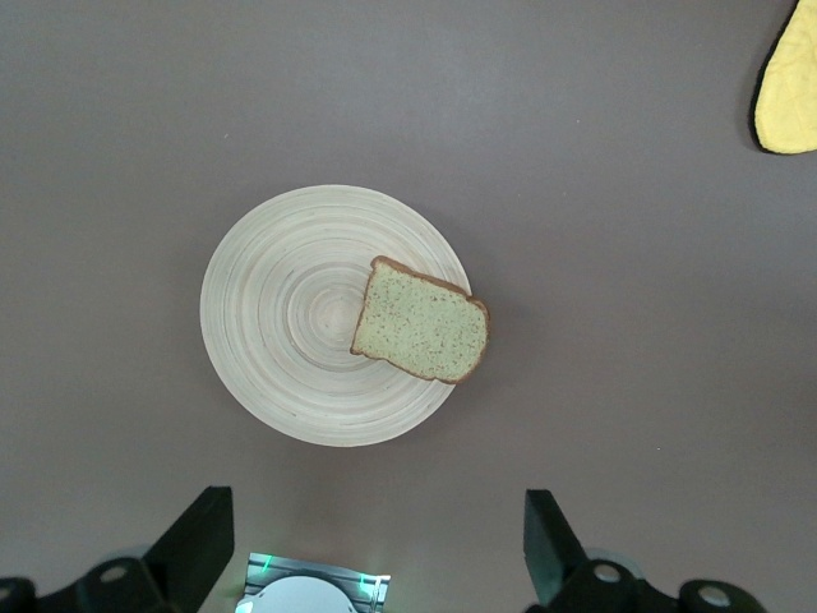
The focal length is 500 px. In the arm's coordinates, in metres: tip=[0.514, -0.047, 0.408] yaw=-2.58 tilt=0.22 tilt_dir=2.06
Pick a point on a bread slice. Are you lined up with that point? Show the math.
Bread slice: pixel (421, 325)
Going straight down, the gripper lands at: (407, 260)
Offset right in the picture ≈ 0.015 m
Offset up in the picture ≈ -0.065 m
Picture right, in the arm's axes = (cos(yaw), sin(yaw)) = (cos(-2.58), sin(-2.58)) = (-0.846, -0.533)
Picture up, in the arm's axes = (-sin(yaw), cos(yaw)) = (0.533, -0.846)
Move = offset right × picture right + offset up × picture up = 0.015 × (-0.846, -0.533) + (-0.065) × (0.533, -0.846) = (-0.047, 0.047) m
Goal = tip + move = (0.514, -0.047) + (-0.047, 0.047) = (0.467, 0.000) m
Distance to move = √((-0.047)² + 0.047²) = 0.066 m
Lined up (within 0.02 m)? 0.066 ≥ 0.02, so no
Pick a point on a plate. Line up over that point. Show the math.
Plate: pixel (287, 273)
Going straight down, the gripper lands at: (407, 260)
Offset right in the picture ≈ -0.133 m
Offset up in the picture ≈ -0.014 m
Picture right, in the arm's axes = (cos(yaw), sin(yaw)) = (cos(-2.58), sin(-2.58)) = (-0.846, -0.533)
Picture up, in the arm's axes = (-sin(yaw), cos(yaw)) = (0.533, -0.846)
Move = offset right × picture right + offset up × picture up = -0.133 × (-0.846, -0.533) + (-0.014) × (0.533, -0.846) = (0.105, 0.083) m
Goal = tip + move = (0.514, -0.047) + (0.105, 0.083) = (0.619, 0.036) m
Distance to move = √(0.105² + 0.083²) = 0.134 m
Lined up before moving (within 0.02 m)? 0.134 ≥ 0.02, so no
